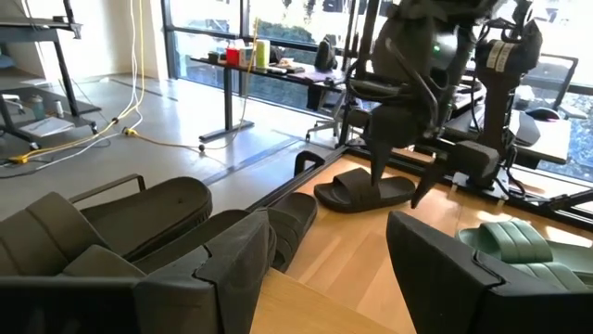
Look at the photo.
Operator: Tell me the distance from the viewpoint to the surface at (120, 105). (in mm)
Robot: Estimated at 3544 mm.
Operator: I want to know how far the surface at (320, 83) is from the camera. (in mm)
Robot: It's 2166 mm away.
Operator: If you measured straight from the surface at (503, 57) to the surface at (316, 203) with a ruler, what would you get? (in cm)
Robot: About 41.6 cm apart.
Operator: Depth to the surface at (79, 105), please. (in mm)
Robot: Approximately 3036 mm.
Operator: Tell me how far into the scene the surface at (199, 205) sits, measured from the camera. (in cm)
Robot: Somewhere near 31.0 cm.
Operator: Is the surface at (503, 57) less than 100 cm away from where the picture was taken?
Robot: yes
